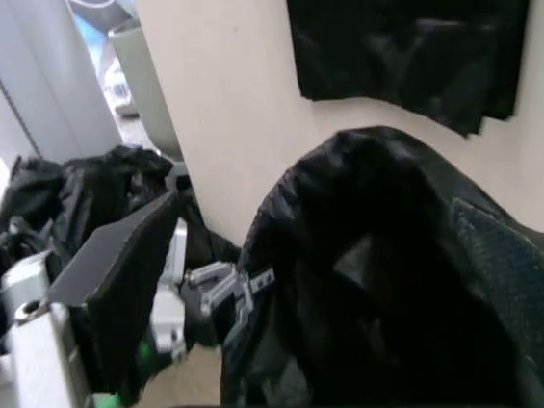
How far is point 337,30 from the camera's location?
44.0 centimetres

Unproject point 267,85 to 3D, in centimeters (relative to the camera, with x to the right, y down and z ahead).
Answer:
(-0.9, -17.0, 59.4)

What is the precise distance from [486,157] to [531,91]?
85mm

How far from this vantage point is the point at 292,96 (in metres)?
0.574

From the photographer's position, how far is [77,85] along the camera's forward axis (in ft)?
3.911

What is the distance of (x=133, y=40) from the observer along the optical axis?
3.402 ft

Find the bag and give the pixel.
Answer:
[387, 281]

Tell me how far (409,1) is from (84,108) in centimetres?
125.5

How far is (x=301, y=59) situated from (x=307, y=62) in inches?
0.42

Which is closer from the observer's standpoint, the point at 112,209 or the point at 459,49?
the point at 459,49

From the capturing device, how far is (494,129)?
0.415m

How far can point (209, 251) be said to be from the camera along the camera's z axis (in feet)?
3.059

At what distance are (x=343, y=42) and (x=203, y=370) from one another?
610 millimetres

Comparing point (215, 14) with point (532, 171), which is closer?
point (532, 171)

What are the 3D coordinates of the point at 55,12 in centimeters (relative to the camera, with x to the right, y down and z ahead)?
(-76.1, -50.3, 109.2)

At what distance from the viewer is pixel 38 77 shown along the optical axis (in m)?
1.086

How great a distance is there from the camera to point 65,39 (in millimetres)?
1134

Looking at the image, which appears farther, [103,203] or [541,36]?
[103,203]
